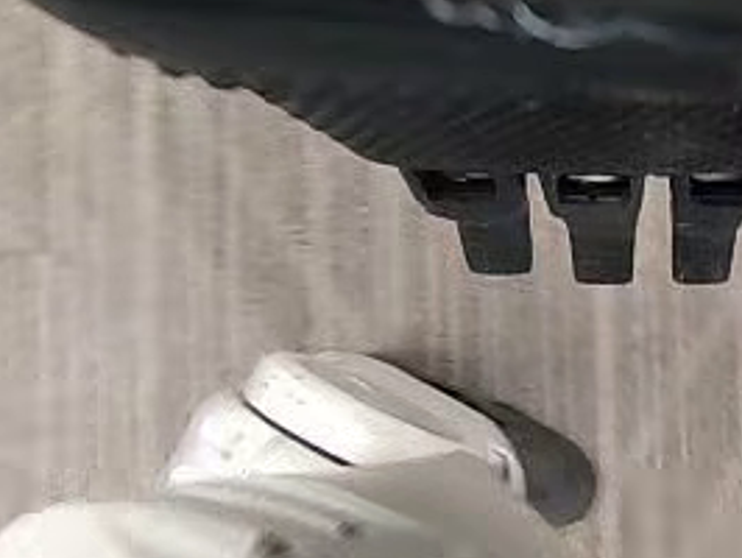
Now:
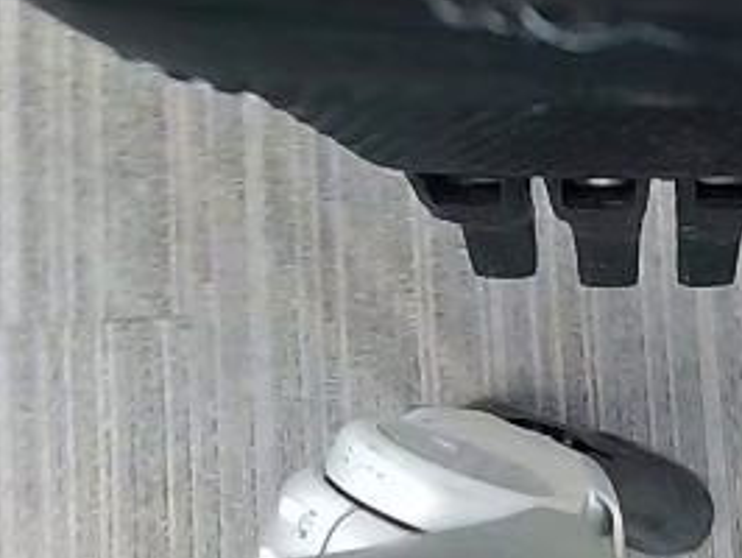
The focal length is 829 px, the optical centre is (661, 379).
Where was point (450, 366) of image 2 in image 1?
[344, 320]
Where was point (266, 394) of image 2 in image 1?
[149, 337]
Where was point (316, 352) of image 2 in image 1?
[204, 298]
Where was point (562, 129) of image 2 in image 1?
on the gripper
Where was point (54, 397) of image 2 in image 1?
out of view
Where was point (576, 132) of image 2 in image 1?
on the gripper
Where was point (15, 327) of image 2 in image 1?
out of view
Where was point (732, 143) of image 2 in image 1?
on the gripper
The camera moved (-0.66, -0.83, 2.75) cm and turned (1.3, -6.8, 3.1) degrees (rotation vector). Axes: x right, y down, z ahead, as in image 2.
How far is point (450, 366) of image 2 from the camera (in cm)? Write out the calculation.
In image 1: (344, 320)
Lens distortion: small
With the camera's turn undone = (344, 320) rotated by (-1.3, 6.8, -3.1) degrees = (451, 355)
Disparity in y = 355 - 366 = -11 px
Pixels from centre = 355 - 379 = -24 px
Depth = (focal length · move down - pixels from centre · move ahead) / disparity = (829 · (-0.83) - (-24) · 2.75) / (-11) = (-688.07 - (-66)) / (-11) = -622.07 / (-11) = 56.6 cm
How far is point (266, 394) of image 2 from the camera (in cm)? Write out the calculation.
In image 1: (149, 337)
Lens distortion: small
With the camera's turn undone = (149, 337) rotated by (-1.3, 6.8, -3.1) degrees = (275, 381)
Disparity in y = 381 - 394 = -13 px
Pixels from centre = 381 - 379 = 2 px
Depth = (focal length · move down - pixels from centre · move ahead) / disparity = (829 · (-0.83) - 2 · 2.75) / (-13) = (-688.07 - 5.5) / (-13) = -693.57 / (-13) = 53.4 cm
